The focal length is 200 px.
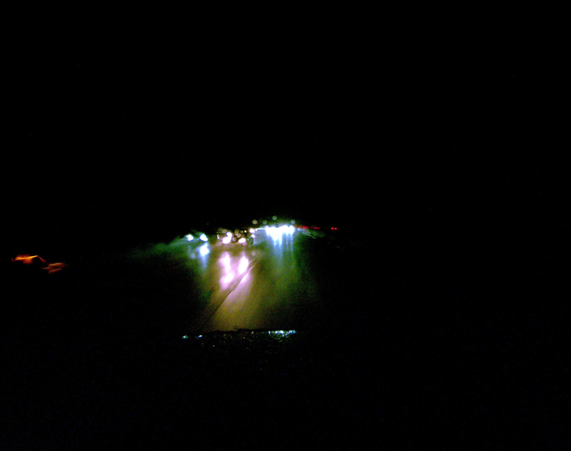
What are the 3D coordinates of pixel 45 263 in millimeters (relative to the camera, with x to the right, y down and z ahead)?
(-6085, 886, 5050)

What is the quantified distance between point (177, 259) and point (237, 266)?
4.45m

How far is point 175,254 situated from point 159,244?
10.7m

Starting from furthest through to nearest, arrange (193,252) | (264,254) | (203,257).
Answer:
(193,252) → (264,254) → (203,257)

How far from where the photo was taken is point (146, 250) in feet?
53.0

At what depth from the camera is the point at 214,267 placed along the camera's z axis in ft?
28.4

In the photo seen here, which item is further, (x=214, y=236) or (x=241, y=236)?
(x=214, y=236)

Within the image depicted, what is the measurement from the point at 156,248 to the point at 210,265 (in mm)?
11982

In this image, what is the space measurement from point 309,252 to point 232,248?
566 centimetres

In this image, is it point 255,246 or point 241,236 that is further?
point 255,246

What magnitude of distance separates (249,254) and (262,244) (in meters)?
6.55

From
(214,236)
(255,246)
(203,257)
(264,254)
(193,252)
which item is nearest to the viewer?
(203,257)

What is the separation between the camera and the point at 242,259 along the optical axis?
10.3 m

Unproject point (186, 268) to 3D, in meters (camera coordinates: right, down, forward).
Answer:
(-4.31, 1.73, 8.59)

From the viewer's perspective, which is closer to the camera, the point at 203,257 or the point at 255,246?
the point at 203,257

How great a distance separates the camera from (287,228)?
7341 centimetres

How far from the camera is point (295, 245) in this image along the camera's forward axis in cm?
1654

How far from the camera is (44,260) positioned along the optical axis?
5.00m

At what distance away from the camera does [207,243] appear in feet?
69.1

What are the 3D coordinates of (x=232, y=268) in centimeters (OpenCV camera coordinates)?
(-219, 166, 818)

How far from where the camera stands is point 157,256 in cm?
1258

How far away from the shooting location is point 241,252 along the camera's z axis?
13.9 metres

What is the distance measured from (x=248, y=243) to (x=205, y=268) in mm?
6648
